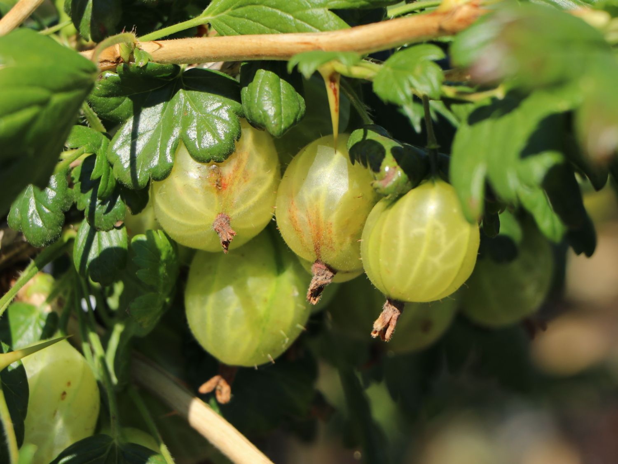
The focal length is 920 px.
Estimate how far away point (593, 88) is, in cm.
10.4
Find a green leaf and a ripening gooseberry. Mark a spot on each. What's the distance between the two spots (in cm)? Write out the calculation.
Green leaf: at (530, 46), depth ≈ 10.6 cm
Ripening gooseberry: at (326, 211), depth ≈ 14.0 cm
Difference across the image ≈ 2.9 cm
Depth difference = 14.0 - 10.6 = 3.4 cm
Distance = √(difference across the image² + depth difference²) = √(2.9² + 3.4²) = 4.5 cm
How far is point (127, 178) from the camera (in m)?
0.142
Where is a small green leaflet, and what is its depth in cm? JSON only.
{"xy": [520, 163], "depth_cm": 11.3}
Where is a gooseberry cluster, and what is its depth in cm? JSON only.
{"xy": [320, 240], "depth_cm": 14.2}
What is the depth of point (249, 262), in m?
0.161
